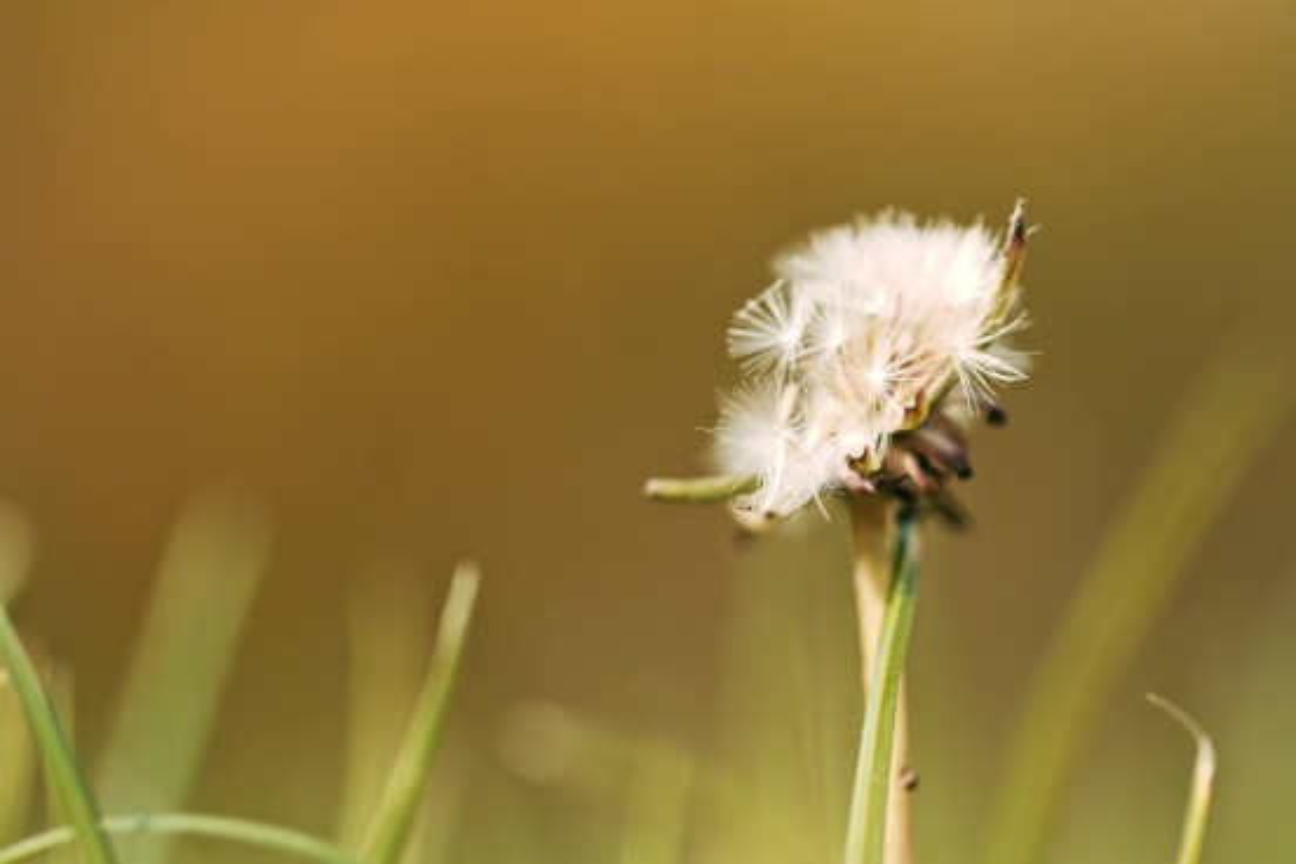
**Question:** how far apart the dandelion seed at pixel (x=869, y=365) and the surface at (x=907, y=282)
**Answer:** 0.3 inches

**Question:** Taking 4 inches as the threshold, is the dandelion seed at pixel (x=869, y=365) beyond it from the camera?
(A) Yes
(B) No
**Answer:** A

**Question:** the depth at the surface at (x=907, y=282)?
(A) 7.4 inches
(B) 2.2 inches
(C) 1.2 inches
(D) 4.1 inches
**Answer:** A

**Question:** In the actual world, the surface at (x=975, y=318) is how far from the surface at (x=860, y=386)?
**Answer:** 0.4 inches

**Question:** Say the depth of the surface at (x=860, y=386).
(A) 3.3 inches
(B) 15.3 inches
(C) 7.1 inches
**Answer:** C

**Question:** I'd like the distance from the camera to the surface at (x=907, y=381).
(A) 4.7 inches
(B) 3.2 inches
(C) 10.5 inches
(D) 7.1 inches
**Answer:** D

